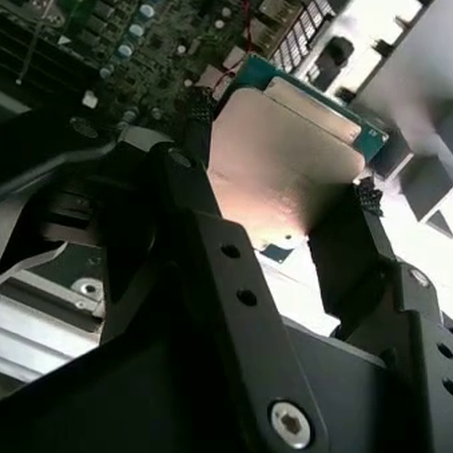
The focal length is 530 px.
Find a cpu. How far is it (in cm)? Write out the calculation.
Pixel: (289, 158)
Edges: (213, 119), (334, 199)
Span in pixels = √((334 - 213)² + (199 - 119)²) = 145 px
True span ≈ 4.1 cm
Depth = focal length × true span / span in pixels = 530 × 4.1 / 145 = 15.0 cm
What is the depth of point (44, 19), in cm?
32.2
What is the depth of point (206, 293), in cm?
7.6
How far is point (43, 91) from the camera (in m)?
0.345
